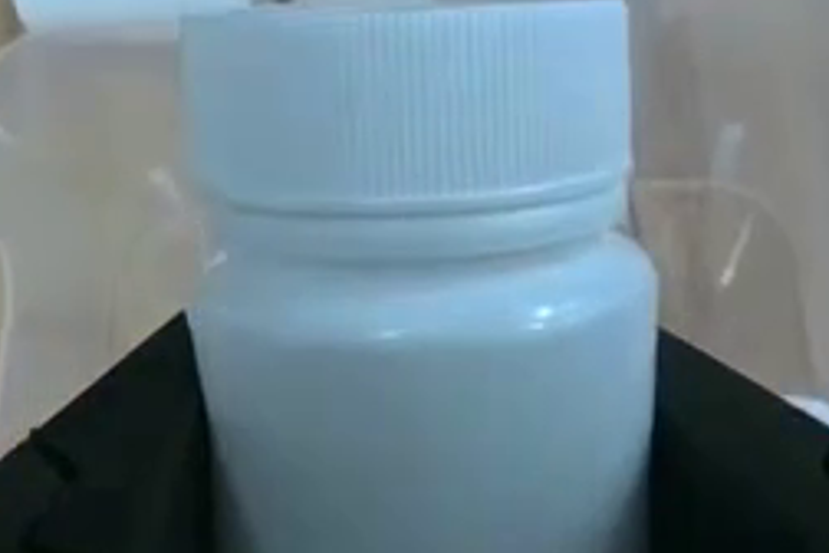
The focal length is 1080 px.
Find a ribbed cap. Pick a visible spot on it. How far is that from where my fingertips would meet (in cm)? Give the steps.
Where the fingertips would meet: at (430, 361), depth ≈ 10.9 cm
Ribbed cap: at (409, 90), depth ≈ 6.9 cm
Ahead = object depth - fingertip depth = 6.9 - 10.9 = -4.0 cm
Right of the fingertips ≈ -0.5 cm
Down from the fingertips ≈ -2.4 cm
Total distance = sqrt(ahead^2 + right^2 + down^2) = sqrt((-4.0)^2 + (-0.5)^2 + (-2.4)^2) = 4.7 cm
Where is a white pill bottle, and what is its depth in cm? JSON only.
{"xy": [419, 399], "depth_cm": 7.1}
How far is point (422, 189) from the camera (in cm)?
7.0
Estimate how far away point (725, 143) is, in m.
0.280
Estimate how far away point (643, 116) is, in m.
0.287
